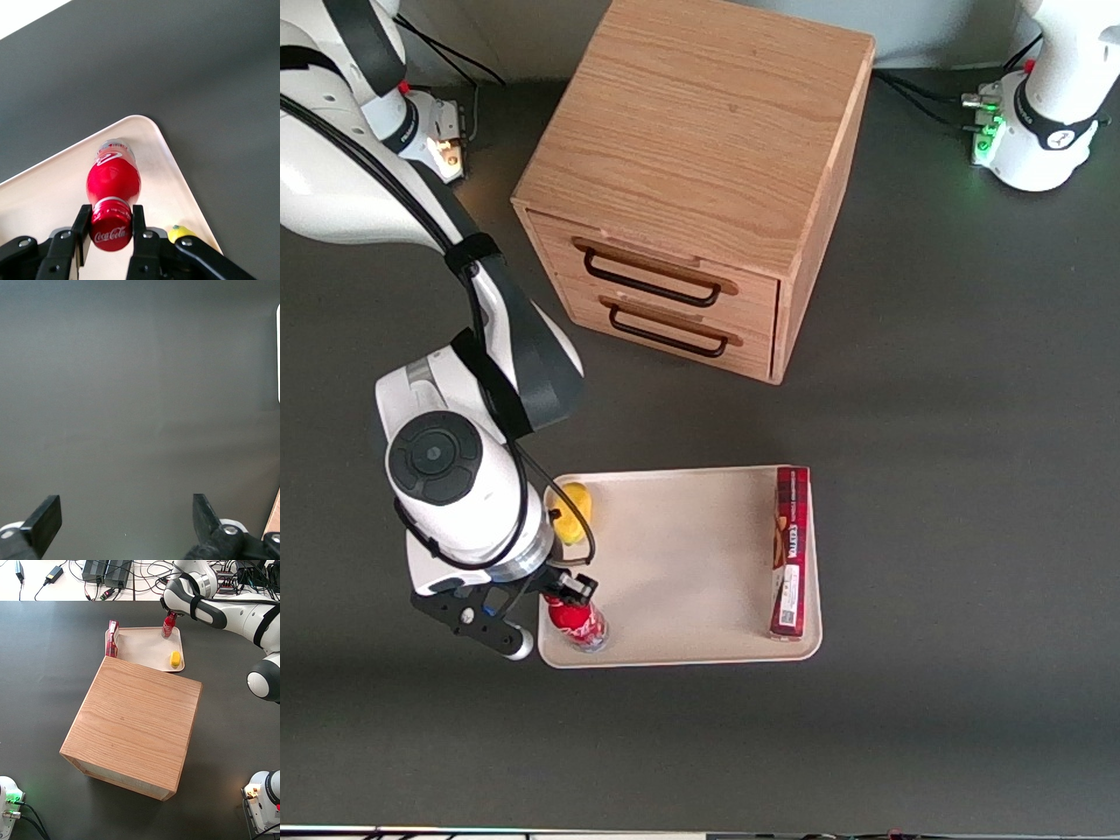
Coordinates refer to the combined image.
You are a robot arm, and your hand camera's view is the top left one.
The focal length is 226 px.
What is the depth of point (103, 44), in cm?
32.3
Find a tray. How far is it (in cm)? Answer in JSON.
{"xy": [39, 198], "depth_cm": 33.2}
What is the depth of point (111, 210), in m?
0.13
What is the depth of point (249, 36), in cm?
30.4
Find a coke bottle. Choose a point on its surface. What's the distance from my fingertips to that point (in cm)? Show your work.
Where the fingertips would meet: at (109, 217), depth ≈ 15.5 cm
Coke bottle: at (113, 185), depth ≈ 15.7 cm
Forward = object depth - fingertip depth = 15.7 - 15.5 = 0.2 cm
Right of the fingertips ≈ 0.3 cm
Down from the fingertips ≈ -2.2 cm
Straight-line distance = √(forward² + right² + down²) = √(0.2² + 0.3² + (-2.2)²) = 2.2 cm
